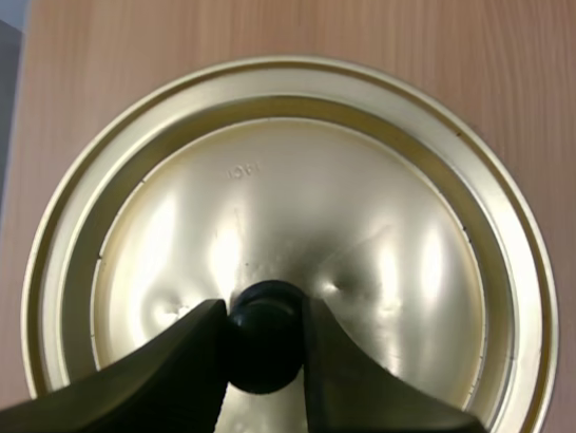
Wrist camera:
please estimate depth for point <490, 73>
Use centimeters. About 23.1 cm from the camera.
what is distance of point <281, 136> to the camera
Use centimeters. 15.7 cm or so.
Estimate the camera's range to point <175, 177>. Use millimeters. Around 161 mm.
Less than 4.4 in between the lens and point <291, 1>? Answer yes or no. no
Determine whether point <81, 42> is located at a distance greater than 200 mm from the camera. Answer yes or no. yes
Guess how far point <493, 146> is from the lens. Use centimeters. Somewhere near 22.7 cm.
